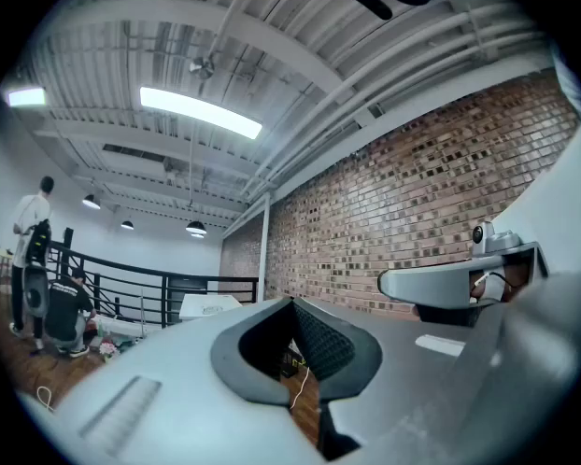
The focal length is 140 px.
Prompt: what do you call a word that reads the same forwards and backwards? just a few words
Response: a palindrome

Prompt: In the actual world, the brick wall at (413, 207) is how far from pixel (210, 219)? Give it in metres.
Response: 6.14

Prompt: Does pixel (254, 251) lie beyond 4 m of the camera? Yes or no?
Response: no

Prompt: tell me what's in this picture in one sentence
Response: a fisheye view from a gripper in a room with a high white ceiling, a reddish-brown wall, a black railing and two people over on the left.

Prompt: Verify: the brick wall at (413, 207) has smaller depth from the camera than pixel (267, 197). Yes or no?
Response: yes

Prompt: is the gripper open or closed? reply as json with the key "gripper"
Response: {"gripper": "open"}

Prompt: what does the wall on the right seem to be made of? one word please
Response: brick

